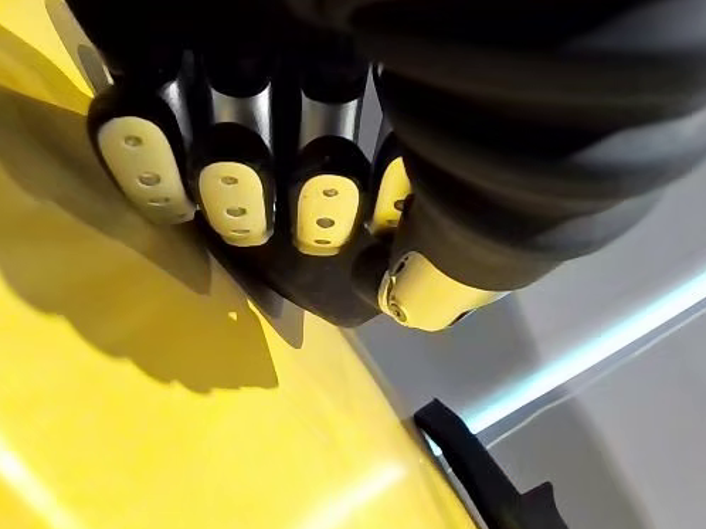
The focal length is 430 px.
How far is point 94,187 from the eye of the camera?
0.277 feet

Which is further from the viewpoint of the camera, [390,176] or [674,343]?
[674,343]

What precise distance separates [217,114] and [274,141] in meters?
0.01

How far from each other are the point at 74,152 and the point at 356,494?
86 mm

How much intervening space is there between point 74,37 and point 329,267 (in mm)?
84

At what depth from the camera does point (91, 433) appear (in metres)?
0.04

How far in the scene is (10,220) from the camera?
0.176 feet

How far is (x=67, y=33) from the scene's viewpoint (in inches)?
3.97

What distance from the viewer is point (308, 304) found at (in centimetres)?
13.1

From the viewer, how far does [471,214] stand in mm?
66

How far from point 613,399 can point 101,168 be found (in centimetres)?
102.7

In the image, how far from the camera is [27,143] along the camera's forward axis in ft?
0.21

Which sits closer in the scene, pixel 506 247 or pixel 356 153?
pixel 506 247

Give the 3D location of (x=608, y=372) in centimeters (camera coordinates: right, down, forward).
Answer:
(50.7, 21.4, 87.5)

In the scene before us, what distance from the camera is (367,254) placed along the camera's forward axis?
0.11 meters

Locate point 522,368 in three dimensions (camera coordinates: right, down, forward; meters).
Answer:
(0.330, 0.203, 0.855)

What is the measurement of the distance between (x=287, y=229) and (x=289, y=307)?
0.276ft

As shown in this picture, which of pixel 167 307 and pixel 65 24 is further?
pixel 65 24

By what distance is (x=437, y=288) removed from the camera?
103mm

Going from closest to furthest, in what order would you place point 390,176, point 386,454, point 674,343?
1. point 390,176
2. point 386,454
3. point 674,343

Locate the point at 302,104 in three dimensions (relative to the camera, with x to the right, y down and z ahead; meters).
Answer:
(-0.010, -0.032, 0.086)

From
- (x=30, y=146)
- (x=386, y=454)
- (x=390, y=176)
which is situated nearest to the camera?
(x=30, y=146)

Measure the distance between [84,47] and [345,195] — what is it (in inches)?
2.95
